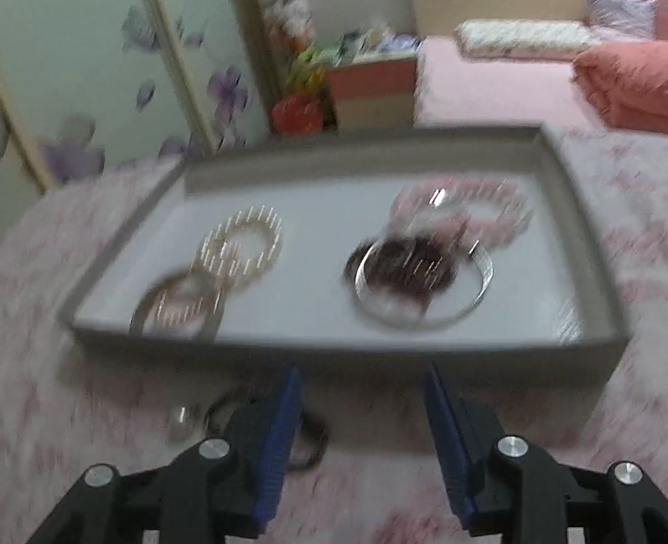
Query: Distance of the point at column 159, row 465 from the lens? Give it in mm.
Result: 169 mm
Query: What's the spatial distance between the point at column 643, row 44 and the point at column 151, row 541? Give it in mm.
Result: 1488 mm
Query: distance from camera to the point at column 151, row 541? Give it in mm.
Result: 137 mm
